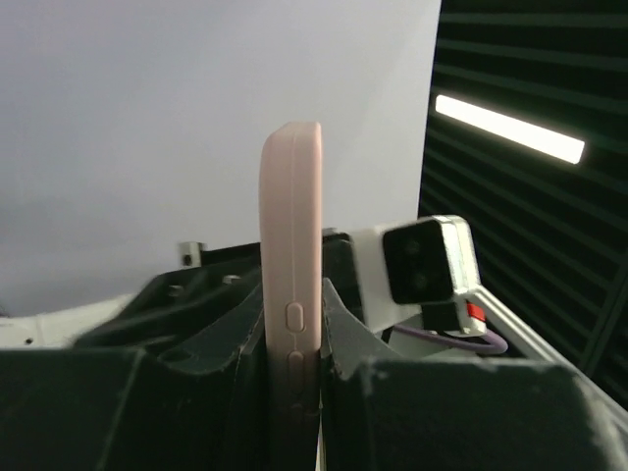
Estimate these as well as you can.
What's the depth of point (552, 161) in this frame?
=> 2051 millimetres
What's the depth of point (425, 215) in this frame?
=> 3339 millimetres
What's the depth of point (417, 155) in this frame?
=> 919 millimetres
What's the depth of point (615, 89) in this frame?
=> 1669 millimetres
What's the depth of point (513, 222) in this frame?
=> 2382 millimetres
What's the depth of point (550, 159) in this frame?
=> 2062 millimetres
